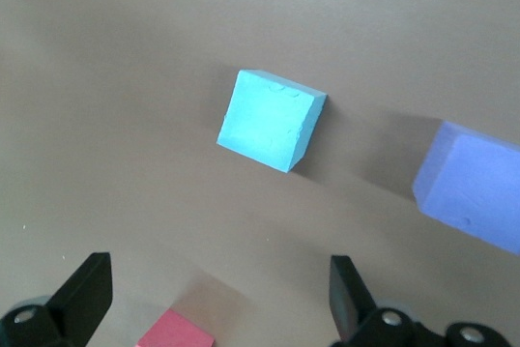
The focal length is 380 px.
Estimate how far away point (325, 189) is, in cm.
33.0
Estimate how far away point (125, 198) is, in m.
0.403
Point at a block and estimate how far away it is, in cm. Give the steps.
Location: (481, 184)
Endpoints: (464, 232), (505, 142)
Size in pixels = sqrt((505 - 464)**2 + (232 - 142)**2) = 99 px
Actual size ~ 6.2 cm
Distance from the camera = focal length * actual size / size in pixels = 380 * 6.2 / 99 = 23.8 cm
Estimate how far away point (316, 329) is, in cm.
34.9
